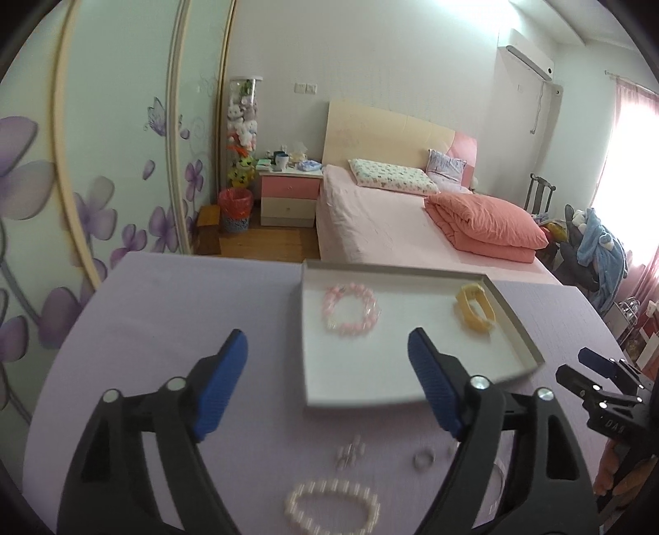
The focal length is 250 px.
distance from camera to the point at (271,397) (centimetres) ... 21.9
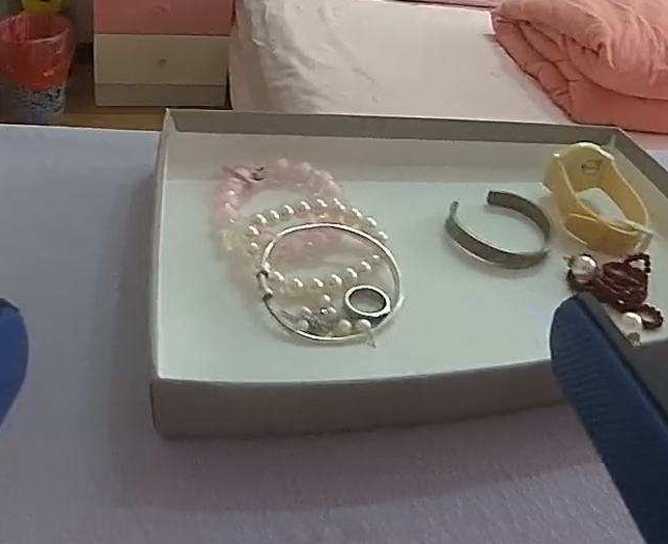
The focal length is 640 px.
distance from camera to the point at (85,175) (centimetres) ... 35.6
